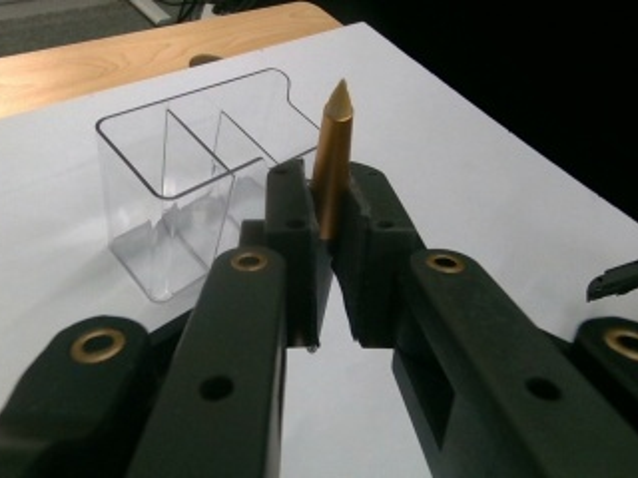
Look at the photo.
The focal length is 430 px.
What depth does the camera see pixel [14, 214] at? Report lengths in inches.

Approximately 10.6 in.

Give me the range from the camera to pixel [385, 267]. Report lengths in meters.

Approximately 0.087 m.

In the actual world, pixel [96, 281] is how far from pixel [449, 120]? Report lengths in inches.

Approximately 16.2 in.

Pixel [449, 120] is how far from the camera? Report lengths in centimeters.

Approximately 50.6 cm.

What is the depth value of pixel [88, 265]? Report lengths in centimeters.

Approximately 26.6 cm.

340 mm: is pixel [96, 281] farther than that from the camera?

No.

